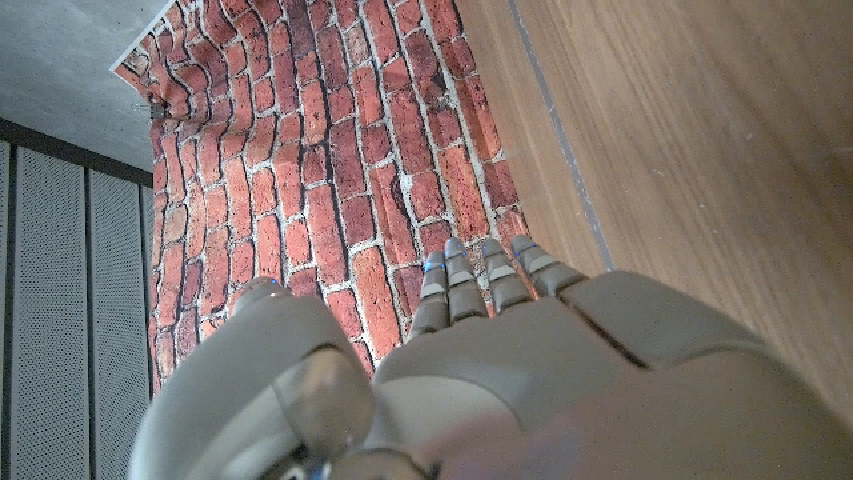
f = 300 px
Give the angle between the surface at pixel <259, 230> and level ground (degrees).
Roughly 83°.
